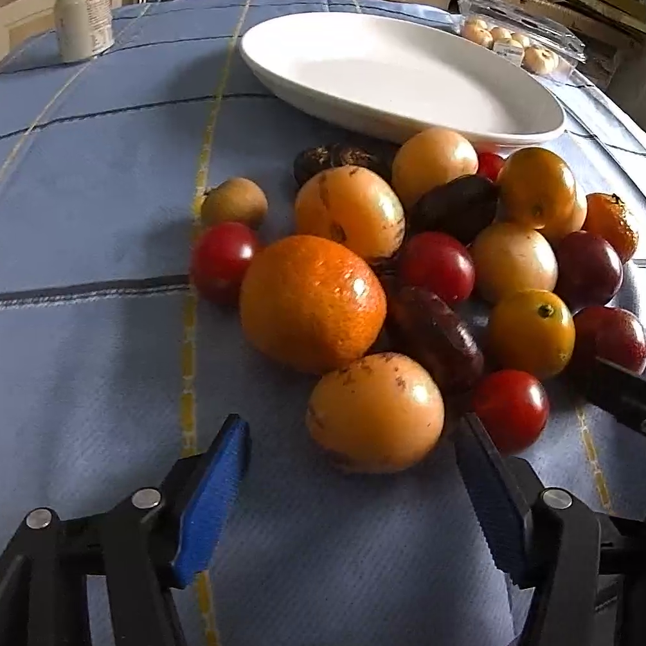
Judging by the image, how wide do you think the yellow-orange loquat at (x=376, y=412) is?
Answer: 3.8 cm
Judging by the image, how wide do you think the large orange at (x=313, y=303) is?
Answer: 4.5 cm
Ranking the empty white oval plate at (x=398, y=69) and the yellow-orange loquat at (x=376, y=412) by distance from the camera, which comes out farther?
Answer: The empty white oval plate
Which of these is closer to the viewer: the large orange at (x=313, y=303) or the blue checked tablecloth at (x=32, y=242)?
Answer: The large orange
